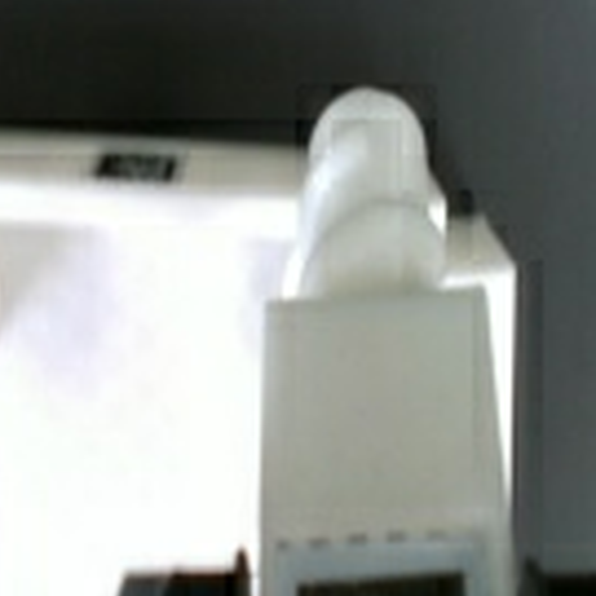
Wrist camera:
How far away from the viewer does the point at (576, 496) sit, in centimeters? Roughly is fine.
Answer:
23
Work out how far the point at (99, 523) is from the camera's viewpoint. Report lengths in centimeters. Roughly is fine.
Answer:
22
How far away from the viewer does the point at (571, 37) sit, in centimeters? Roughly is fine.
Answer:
21
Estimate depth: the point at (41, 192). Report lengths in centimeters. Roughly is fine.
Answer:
19
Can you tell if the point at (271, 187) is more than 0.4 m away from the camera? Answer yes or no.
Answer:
no
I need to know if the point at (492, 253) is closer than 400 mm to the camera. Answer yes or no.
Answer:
yes
